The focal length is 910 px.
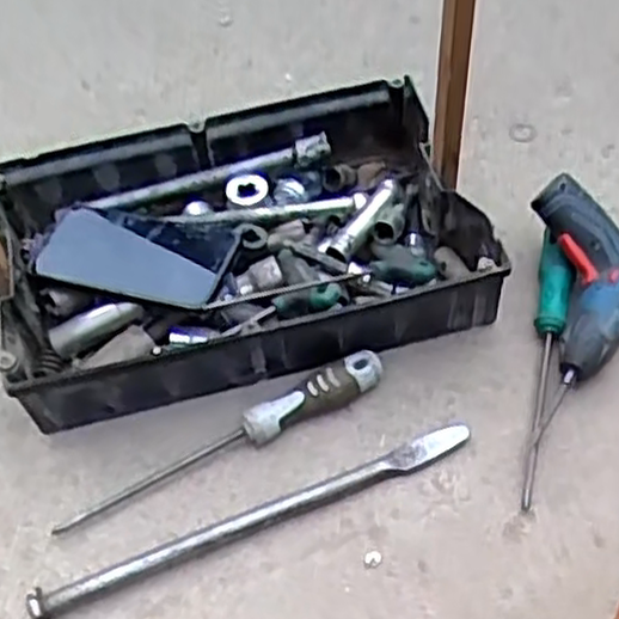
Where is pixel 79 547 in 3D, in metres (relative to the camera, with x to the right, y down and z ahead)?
(-0.156, 0.162, 0.623)

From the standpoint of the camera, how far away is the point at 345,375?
652 millimetres

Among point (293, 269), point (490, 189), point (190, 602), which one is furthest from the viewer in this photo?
point (490, 189)

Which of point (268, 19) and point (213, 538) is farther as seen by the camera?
point (268, 19)

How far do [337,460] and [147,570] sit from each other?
0.494 ft

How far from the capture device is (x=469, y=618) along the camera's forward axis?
1.905 feet

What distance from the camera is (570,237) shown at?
2.225ft

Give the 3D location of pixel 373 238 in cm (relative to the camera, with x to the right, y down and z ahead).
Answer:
(5.0, -5.5, 70.2)

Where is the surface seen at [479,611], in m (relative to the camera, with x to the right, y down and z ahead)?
(0.111, 0.196, 0.583)

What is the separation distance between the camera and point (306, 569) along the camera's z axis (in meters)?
0.604

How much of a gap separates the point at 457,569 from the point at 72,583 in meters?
0.252

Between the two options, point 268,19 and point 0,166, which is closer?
point 0,166

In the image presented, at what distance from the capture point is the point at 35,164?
711mm

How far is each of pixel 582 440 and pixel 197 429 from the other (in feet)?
0.907

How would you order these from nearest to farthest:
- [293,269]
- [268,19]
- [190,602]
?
[190,602] < [293,269] < [268,19]

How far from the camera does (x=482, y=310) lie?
2.226 feet

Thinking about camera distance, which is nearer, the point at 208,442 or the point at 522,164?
the point at 208,442

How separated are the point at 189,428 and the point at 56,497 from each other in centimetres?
10.3

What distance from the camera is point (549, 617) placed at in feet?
1.884

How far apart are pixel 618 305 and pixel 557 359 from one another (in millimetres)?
59

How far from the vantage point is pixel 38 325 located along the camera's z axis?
2.265ft

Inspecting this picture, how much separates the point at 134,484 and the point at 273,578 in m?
0.120

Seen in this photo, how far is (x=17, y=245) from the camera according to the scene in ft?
2.333
